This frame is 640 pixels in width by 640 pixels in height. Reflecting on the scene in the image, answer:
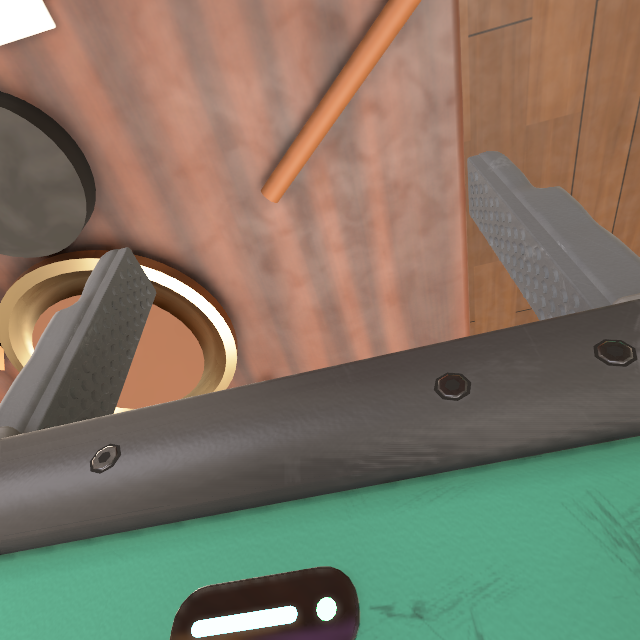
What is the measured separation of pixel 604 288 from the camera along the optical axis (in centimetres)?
8.3

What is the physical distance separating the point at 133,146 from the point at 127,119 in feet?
0.060

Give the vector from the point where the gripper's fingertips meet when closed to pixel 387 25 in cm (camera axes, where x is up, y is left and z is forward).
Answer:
(14.7, -4.8, 12.2)

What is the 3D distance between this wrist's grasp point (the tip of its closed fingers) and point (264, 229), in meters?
0.231

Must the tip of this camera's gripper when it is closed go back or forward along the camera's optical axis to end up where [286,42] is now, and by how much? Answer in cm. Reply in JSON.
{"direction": "forward", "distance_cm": 13.8}

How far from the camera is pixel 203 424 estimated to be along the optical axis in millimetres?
66

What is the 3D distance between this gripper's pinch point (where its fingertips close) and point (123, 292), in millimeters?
59

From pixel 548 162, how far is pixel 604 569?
1297mm

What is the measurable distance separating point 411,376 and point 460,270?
1.221 feet

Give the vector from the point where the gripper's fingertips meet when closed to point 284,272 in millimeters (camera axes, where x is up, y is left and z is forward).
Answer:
(12, 25, 253)

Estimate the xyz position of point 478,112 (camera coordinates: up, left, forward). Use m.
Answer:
(0.481, -0.367, 1.049)

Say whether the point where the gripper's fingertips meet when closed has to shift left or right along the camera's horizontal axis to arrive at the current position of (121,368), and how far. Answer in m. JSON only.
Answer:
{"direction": "left", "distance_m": 0.050}

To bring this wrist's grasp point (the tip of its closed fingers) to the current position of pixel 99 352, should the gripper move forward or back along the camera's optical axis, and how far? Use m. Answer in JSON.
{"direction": "back", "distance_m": 0.029}

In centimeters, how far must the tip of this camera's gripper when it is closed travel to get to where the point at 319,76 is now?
20.2

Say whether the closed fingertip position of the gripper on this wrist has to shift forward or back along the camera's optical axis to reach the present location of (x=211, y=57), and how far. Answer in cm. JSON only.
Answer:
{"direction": "forward", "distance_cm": 14.1}

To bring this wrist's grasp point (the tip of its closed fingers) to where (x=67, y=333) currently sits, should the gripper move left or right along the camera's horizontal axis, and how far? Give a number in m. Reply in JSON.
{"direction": "left", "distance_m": 0.058}

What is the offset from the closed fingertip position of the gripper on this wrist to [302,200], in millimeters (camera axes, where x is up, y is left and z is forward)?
(65, 7, 209)

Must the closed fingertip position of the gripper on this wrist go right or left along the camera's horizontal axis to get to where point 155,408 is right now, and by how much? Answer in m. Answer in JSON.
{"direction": "left", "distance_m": 0.019}

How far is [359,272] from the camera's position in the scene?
0.407 m

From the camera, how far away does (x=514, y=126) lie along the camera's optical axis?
3.525 feet
